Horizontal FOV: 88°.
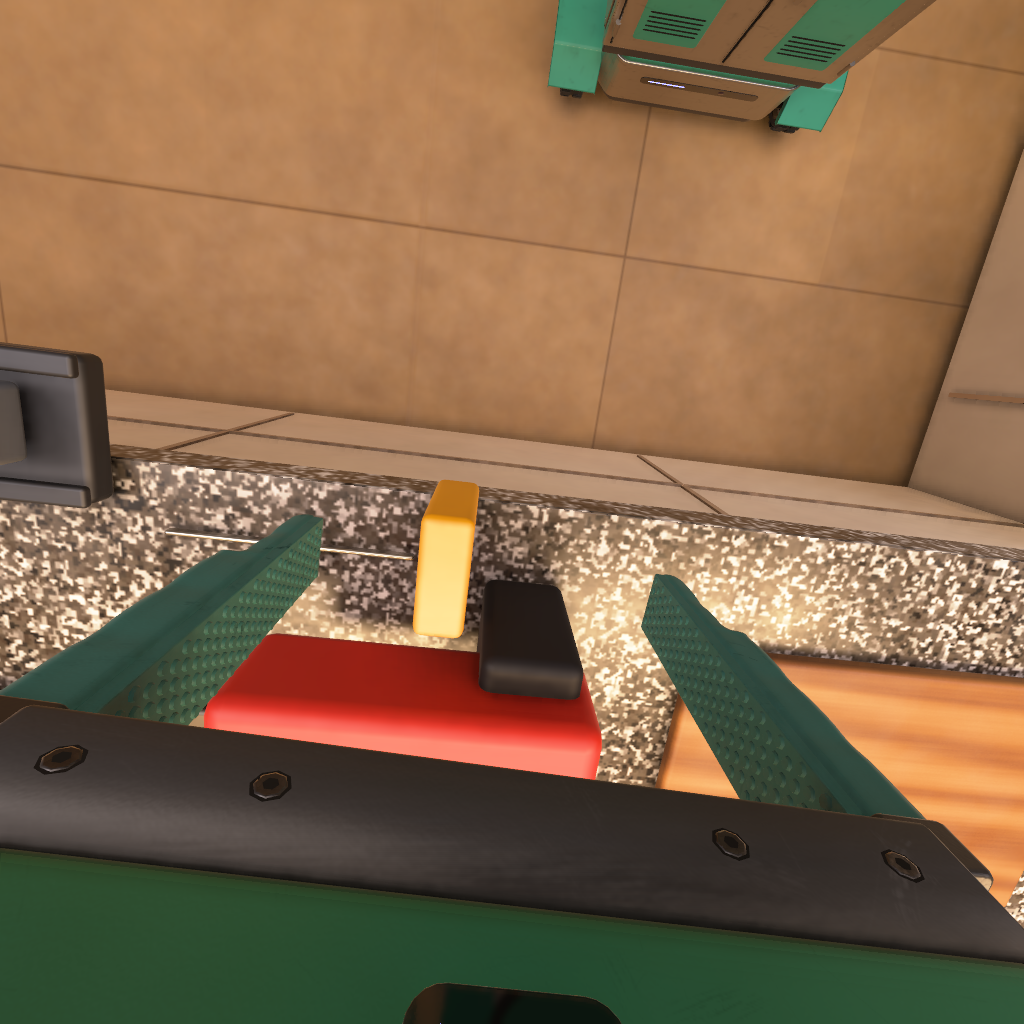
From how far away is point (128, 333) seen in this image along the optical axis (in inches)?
46.73

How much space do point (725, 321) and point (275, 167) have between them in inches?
40.66

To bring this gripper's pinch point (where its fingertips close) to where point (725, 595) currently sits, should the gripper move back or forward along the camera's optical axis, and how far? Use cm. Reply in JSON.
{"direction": "forward", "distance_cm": 21.3}

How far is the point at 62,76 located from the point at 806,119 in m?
1.463

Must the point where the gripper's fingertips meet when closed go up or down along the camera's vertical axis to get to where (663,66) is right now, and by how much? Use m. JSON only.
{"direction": "up", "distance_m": 0.787}

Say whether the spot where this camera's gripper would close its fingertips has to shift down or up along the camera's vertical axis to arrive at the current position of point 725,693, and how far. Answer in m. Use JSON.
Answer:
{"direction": "down", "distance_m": 0.024}

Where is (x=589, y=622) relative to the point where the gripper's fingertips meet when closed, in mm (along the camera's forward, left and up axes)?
(215, -71, -64)

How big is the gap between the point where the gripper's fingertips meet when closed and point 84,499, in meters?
0.311

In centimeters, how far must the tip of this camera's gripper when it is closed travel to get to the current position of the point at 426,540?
7.5

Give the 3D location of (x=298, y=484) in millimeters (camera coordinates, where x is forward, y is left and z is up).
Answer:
(383, 155, 20)

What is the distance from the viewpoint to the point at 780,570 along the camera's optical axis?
41.5cm

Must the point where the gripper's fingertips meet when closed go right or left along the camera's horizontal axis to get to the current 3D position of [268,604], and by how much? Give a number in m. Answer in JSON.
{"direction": "left", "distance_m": 0.062}

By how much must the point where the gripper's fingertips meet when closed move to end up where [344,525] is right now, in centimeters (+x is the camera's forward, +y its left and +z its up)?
(18.6, 11.5, 1.4)

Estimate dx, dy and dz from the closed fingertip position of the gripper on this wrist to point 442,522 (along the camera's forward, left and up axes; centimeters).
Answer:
(6.4, 2.6, 1.9)

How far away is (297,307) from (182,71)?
1.555ft

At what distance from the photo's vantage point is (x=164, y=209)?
1120mm

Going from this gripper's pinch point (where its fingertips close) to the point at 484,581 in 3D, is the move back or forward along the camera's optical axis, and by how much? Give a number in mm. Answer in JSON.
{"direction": "forward", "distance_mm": 203}

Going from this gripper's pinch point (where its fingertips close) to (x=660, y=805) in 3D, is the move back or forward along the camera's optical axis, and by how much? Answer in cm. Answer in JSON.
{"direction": "back", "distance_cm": 13.4}

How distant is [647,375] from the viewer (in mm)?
1248

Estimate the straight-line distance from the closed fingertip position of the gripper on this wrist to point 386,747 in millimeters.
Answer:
128
